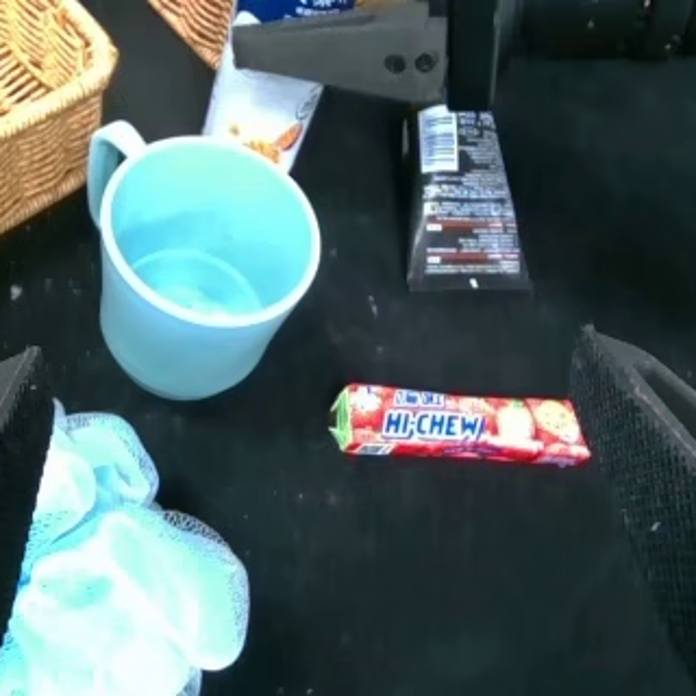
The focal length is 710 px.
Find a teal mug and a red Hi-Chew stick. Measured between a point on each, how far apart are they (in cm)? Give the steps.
Teal mug: pixel (203, 214), depth ≈ 29.2 cm
Red Hi-Chew stick: pixel (401, 423), depth ≈ 32.1 cm
Offset in the image plane ≈ 12.5 cm
Depth offset = 32.1 - 29.2 = 2.9 cm
Distance = √(offset in the image plane² + depth offset²) = √(12.5² + 2.9²) = 12.8 cm
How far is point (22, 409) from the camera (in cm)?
10.3
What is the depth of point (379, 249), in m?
0.380
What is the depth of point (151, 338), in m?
0.263
